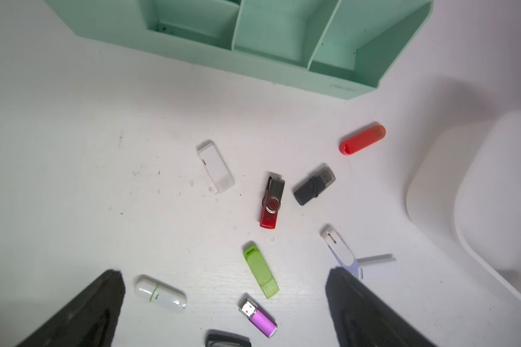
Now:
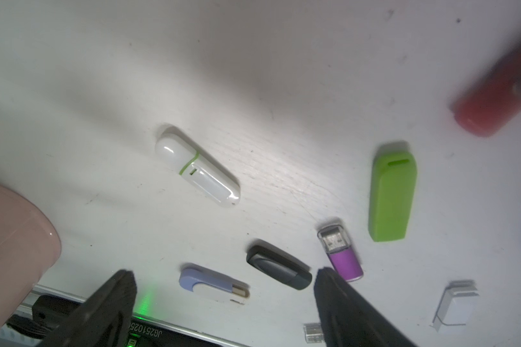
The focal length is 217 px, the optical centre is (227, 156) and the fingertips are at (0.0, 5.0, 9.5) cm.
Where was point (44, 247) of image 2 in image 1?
out of view
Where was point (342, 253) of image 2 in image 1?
[256, 314]
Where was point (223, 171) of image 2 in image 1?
[174, 290]
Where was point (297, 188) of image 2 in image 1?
[216, 283]
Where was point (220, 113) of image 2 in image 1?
[164, 259]
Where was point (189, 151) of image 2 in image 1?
[152, 285]
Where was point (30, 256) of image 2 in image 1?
out of view
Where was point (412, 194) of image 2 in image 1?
[266, 264]
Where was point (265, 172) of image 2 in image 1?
[196, 281]
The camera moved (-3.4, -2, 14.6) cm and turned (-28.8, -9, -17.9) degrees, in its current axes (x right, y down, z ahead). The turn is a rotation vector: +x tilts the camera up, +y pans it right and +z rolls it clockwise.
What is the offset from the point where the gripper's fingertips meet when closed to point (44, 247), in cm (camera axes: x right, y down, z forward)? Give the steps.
Same point in image 1: out of view, so can't triangulate
Depth by eye ≈ 15.5 cm
Right of the camera ≈ -13.2 cm
Down from the camera ≈ 6.1 cm
From the fingertips = (right, down, depth) - fingertips = (-13.2, 6.1, 15.5) - (0.0, 5.0, 9.5) = (-13.2, 1.1, 6.0) cm
Between the fingers? no
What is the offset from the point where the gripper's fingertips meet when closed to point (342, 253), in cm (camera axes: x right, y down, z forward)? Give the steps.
Same point in image 1: (256, 314)
Lens distortion: small
Corrected for the turn = (256, 314) rotated by (28.8, 9, 17.9) degrees = (256, 192)
Parallax in x = 256 - 342 = -86 px
Pixels from centre = 256 - 227 = 29 px
Depth = (focal length · move right - pixels from centre · move ahead) / parallax = (217 · (-3.4) - 29 · 14.6) / (-86) = (-737.8 - 423.4) / (-86) = -1161.2 / (-86) = 13.5 cm
Right of the camera ≈ 7.2 cm
Down from the camera ≈ 5.6 cm
From the fingertips = (right, down, depth) - fingertips = (7.2, 5.6, 13.5) - (0.0, 5.0, 9.5) = (7.2, 0.6, 4.0) cm
Between the fingers? no
